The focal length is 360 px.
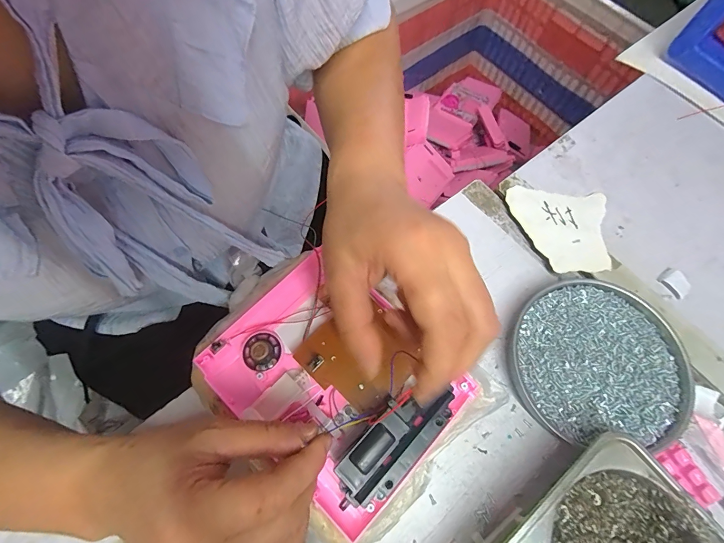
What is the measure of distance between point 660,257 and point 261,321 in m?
0.367

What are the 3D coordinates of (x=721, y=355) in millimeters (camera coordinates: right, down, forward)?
(306, 71, 307)

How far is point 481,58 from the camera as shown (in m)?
1.227

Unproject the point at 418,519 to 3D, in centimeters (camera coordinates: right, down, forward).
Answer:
(4.2, 18.3, 26.7)

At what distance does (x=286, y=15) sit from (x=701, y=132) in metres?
0.465

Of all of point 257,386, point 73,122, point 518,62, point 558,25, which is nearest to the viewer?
point 73,122

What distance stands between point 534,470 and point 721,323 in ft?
0.713

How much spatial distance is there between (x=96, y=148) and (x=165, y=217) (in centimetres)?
6.3

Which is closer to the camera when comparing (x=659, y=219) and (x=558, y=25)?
(x=659, y=219)

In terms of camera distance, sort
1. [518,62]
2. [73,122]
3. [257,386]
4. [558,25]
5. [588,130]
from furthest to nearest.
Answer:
[518,62] > [558,25] > [588,130] > [257,386] > [73,122]

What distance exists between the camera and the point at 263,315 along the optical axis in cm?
28.3

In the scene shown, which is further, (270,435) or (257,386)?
(257,386)

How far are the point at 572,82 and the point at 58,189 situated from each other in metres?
1.239

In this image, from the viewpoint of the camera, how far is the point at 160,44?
7.06 inches

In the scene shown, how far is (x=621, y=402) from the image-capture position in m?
0.286

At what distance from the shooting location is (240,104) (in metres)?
0.228

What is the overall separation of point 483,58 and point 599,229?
1126mm

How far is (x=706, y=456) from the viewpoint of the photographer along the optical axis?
11.05 inches

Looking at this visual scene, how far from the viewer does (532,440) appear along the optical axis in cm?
28.7

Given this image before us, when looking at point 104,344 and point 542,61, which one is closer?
point 104,344

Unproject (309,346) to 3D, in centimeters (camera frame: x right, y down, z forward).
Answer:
(-3.9, 5.6, 27.0)

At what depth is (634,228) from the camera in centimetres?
35.1

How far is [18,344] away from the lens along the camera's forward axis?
0.641 metres
